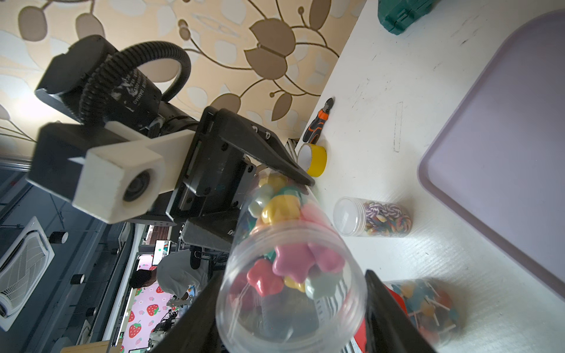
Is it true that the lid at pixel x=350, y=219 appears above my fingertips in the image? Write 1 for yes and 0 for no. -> 1.
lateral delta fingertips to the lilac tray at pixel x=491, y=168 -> 24.4cm right.
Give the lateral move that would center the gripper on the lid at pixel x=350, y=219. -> 8.7cm right.
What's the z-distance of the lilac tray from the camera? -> 23.8cm.
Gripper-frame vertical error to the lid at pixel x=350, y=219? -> 9.1cm down.
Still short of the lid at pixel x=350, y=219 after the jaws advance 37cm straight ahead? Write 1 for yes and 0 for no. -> 0
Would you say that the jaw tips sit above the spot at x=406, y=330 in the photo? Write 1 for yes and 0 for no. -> 1.
